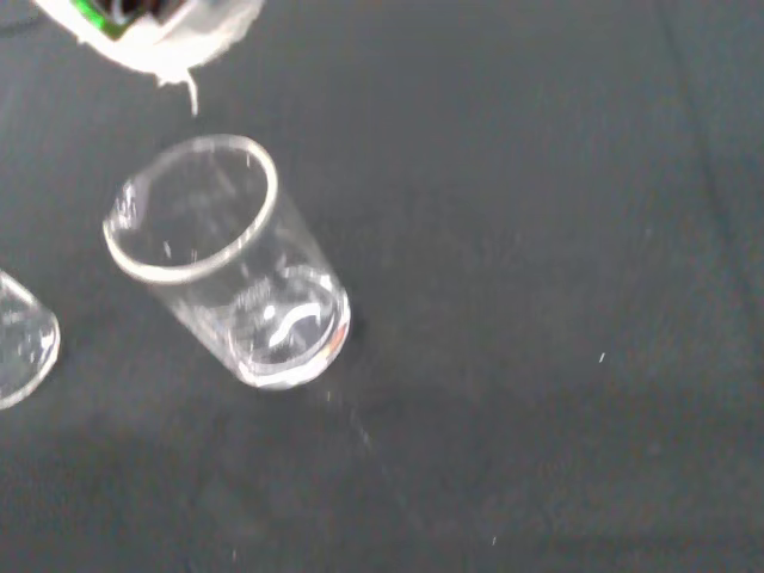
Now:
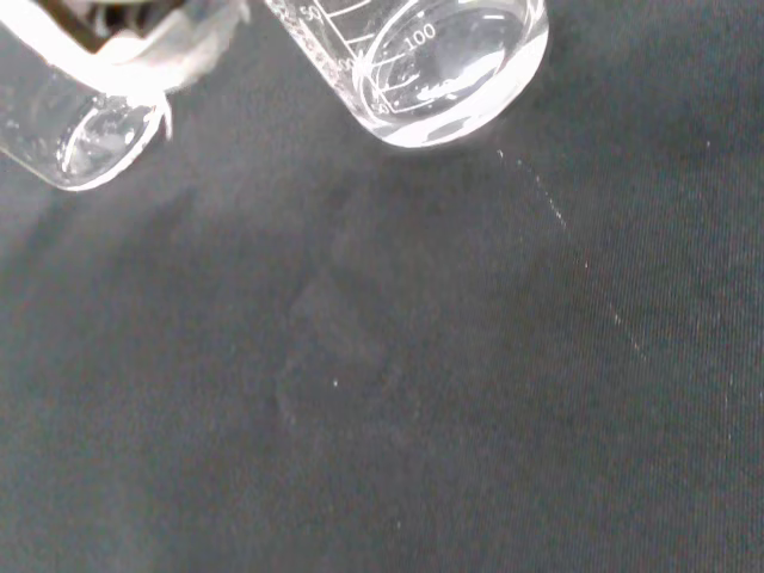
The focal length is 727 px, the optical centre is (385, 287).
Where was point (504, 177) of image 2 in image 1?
[331, 412]
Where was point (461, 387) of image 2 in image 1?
[317, 551]
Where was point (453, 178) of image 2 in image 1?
[299, 411]
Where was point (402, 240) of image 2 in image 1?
[270, 454]
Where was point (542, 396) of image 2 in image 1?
[365, 553]
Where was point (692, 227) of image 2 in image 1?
[436, 447]
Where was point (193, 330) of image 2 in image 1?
[116, 524]
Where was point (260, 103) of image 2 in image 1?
[147, 343]
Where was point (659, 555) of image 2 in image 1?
out of view
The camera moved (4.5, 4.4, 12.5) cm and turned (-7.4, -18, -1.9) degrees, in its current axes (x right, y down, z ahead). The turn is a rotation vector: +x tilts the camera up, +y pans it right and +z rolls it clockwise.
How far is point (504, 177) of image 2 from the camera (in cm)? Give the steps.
In image 1: (331, 412)
Lens distortion: small
With the camera's turn undone = (331, 412) rotated by (7.4, 18, 1.9) degrees = (560, 320)
Disparity in y = 320 − 177 = 143 px
Pixels from centre = 320 − 287 = 33 px
Depth = (focal length × move down − pixels from centre × move ahead) ÷ disparity = (727 × 4.4 − 33 × 12.5) ÷ 143 = (3198.8 − 412.5) ÷ 143 = 2786.3 ÷ 143 = 19.5 cm
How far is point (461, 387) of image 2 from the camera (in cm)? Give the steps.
In image 1: (317, 551)
Lens distortion: small
With the camera's turn undone = (317, 551) rotated by (7.4, 18, 1.9) degrees = (540, 454)
Disparity in x = 540 − 461 = 79 px
Pixels from centre = 540 − 385 = 155 px
Depth = (focal length × move right − pixels from centre × move ahead) ÷ disparity = (727 × 4.5 − 155 × 12.5) ÷ 79 = (3271.5 − 1937.5) ÷ 79 = 1334 ÷ 79 = 16.9 cm
